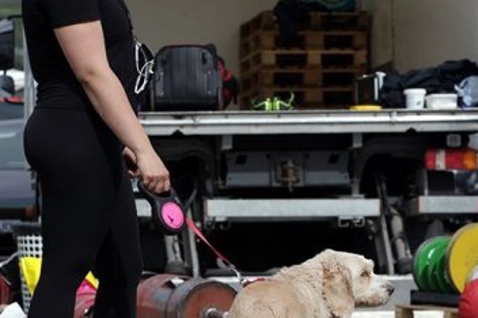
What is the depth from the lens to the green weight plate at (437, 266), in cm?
1223.4
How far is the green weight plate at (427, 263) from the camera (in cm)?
1235.9
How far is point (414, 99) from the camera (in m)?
14.141
